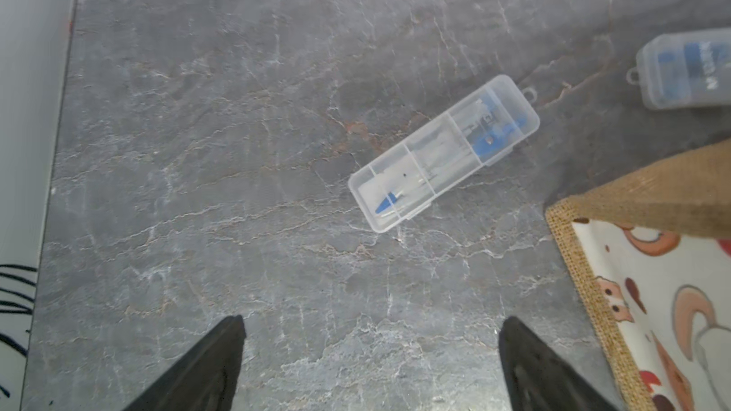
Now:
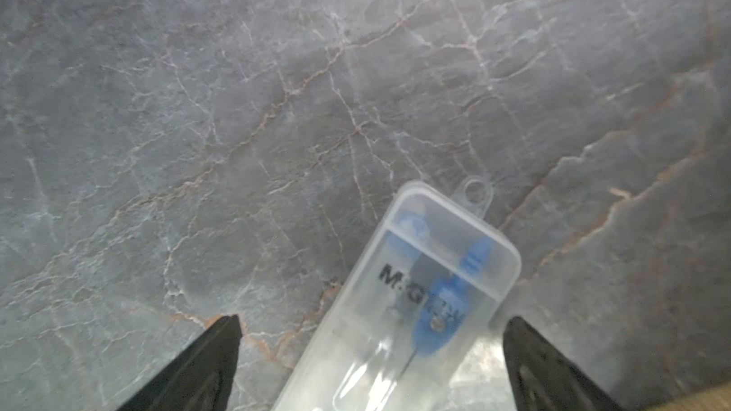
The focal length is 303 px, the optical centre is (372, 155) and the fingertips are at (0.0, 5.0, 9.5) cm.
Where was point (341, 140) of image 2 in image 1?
[434, 45]
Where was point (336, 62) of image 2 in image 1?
[438, 11]
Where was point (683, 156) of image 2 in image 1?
[597, 71]
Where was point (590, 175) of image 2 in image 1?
[552, 74]
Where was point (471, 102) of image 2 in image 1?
[498, 36]
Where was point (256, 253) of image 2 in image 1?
[380, 92]
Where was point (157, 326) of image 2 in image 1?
[319, 123]
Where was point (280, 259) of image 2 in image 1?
[392, 97]
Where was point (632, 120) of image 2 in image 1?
[573, 52]
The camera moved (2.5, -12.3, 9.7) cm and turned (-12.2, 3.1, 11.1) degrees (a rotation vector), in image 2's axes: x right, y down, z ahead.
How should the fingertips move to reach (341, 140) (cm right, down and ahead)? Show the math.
Same point in image 1: (434, 45)
Lens distortion: small
Without the rotation = (434, 45) rotated by (12.2, -3.1, -11.1) degrees = (392, -44)
Parallax in y = -44 - 140 = -184 px
Pixels from centre = -44 - 155 = -199 px
Depth = (focal length * move down - pixels from centre * move ahead) / parallax = (303 * (-12.3) - (-199) * 9.7) / (-184) = (-3726.9 - (-1930.3)) / (-184) = -1796.6 / (-184) = 9.8 cm
Right of the camera = (x - centre x) * depth / focal length = (341 - 372) * 9.8 / 303 = -1.0 cm
Down from the camera = (y - centre y) * depth / focal length = (140 - 155) * 9.8 / 303 = -0.5 cm
From the fingertips = (right, down, depth) - fingertips = (-1.0, -0.5, 9.8) - (0.0, 5.0, 9.5) = (-1.0, -5.5, 0.3) cm
If I closed now, would that point be between the fingertips? no
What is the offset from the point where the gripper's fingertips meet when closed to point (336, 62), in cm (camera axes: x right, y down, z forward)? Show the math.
Same point in image 1: (438, 11)
Lens distortion: small, but non-square pixels can throw off triangulation
Depth: about 10.4 cm
Right of the camera: about -1.2 cm
Down from the camera: about -3.0 cm
From the fingertips = (right, down, depth) - fingertips = (-1.2, -3.0, 10.4) - (0.0, 5.0, 9.5) = (-1.2, -8.0, 0.9) cm
If I closed now, would that point be between the fingertips? no
